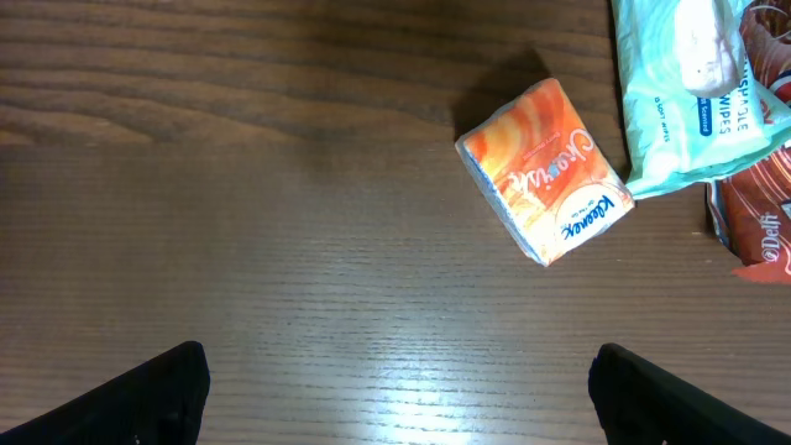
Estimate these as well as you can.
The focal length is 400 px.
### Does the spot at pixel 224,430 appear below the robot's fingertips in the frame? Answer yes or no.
Yes.

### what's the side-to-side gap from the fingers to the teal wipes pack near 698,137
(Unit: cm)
13.6 to the right

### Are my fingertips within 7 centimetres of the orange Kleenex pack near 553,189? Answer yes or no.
No.

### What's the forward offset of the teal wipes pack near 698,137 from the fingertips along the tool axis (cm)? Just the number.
10.8

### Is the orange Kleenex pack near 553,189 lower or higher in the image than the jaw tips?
Higher.

